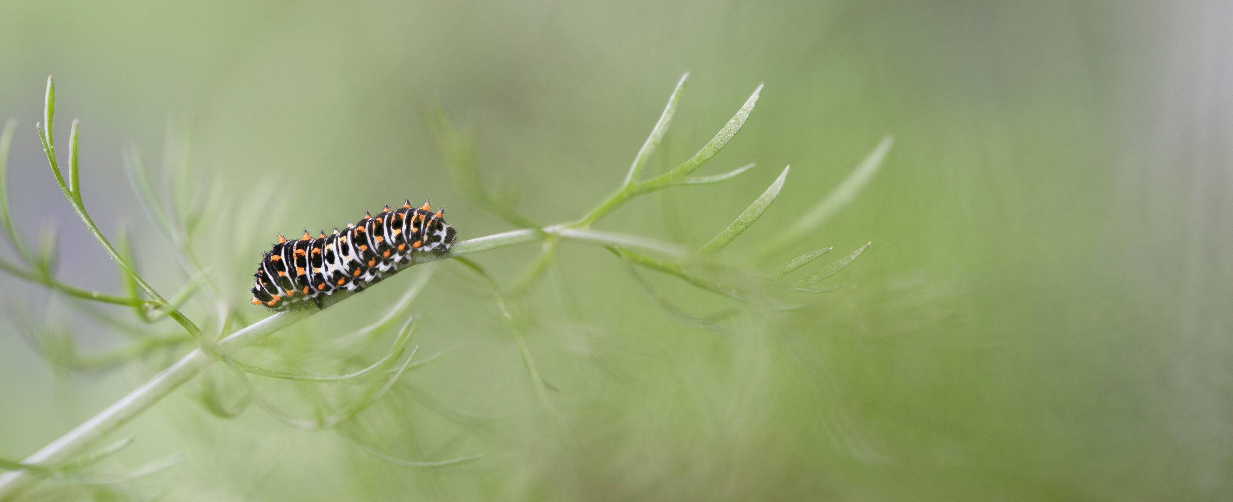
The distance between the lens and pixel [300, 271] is 71 mm.
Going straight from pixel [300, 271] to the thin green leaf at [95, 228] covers 19 mm.
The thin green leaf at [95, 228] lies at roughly 53 mm from the camera.
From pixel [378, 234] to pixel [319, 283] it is 7 mm.
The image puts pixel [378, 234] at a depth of 72 mm.
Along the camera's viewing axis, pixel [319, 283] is 71 mm out.
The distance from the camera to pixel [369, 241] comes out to 72 mm.
